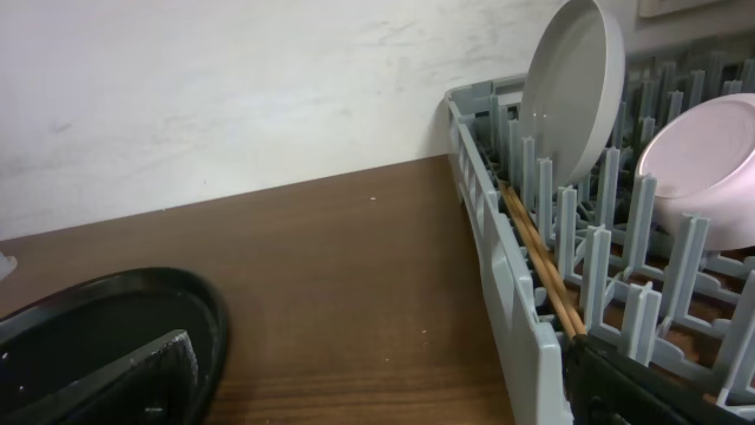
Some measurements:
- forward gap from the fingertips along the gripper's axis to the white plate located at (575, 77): 0.33 metres
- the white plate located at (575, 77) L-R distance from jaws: right by 0.20 metres
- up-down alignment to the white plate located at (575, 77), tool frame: up by 0.04 metres
